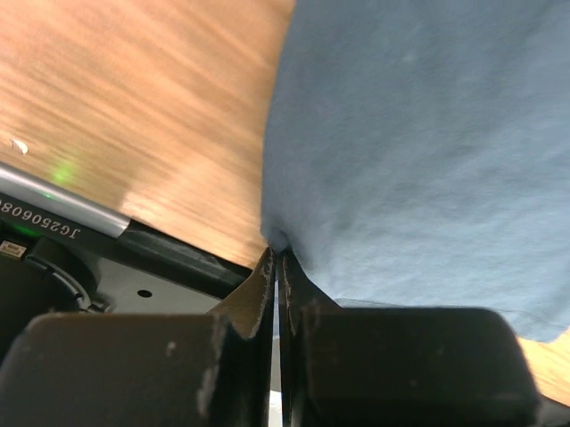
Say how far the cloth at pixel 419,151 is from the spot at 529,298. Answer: Looks like 0.121 meters.
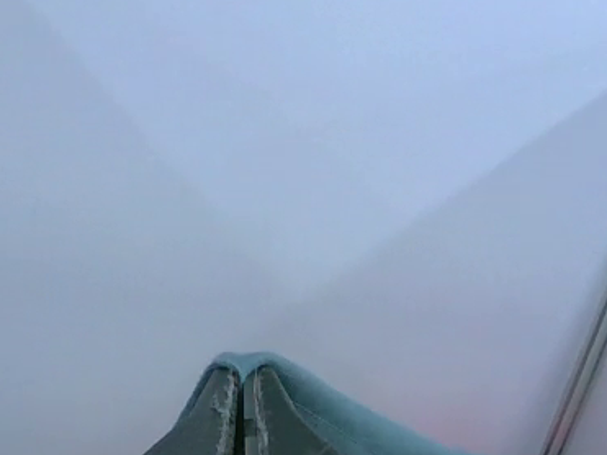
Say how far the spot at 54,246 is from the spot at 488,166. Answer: Looks like 0.613 meters.
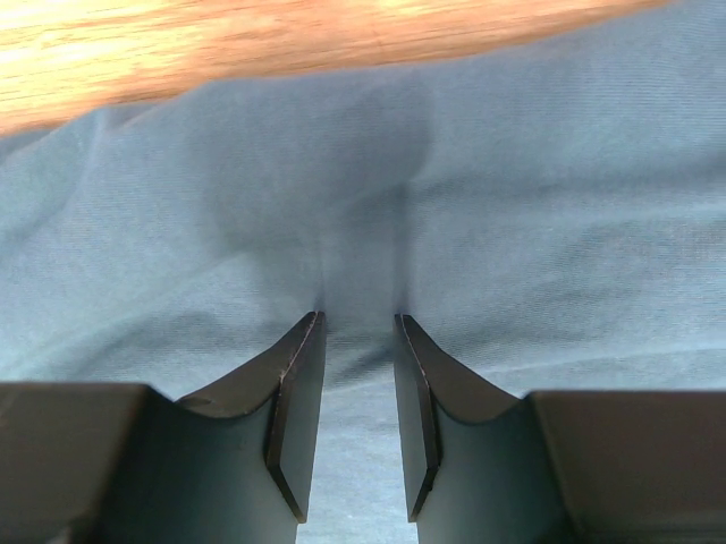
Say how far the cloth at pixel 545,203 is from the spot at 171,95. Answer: Looks like 0.116 meters.
